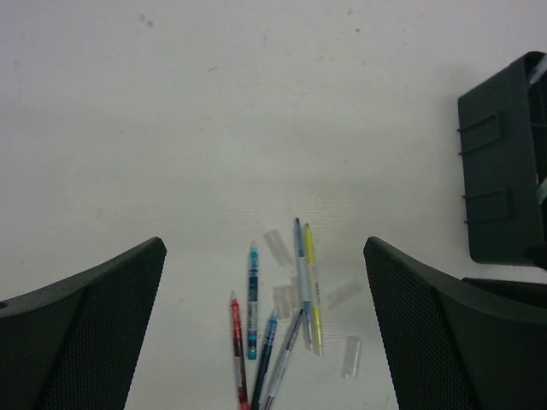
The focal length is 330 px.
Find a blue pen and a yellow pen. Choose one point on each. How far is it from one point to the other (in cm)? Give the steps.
Blue pen: pixel (253, 255), depth: about 36.2 cm
Yellow pen: pixel (310, 256), depth: about 37.5 cm
Offset across the image: about 6.3 cm
Depth offset = 37.5 - 36.2 = 1.3 cm
Distance = sqrt(offset across the image^2 + depth offset^2) = sqrt(6.3^2 + 1.3^2) = 6.4 cm
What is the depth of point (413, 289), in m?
0.10
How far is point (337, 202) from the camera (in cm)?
39.7
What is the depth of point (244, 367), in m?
0.34
